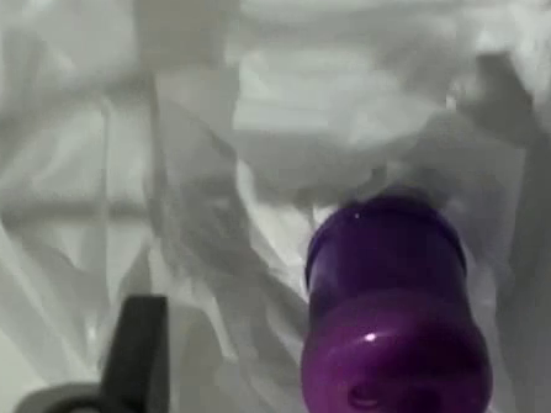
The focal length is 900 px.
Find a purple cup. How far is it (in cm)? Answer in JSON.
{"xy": [395, 366], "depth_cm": 20.6}
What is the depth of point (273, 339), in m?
0.254
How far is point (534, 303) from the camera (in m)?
0.255
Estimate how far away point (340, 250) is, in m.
0.241
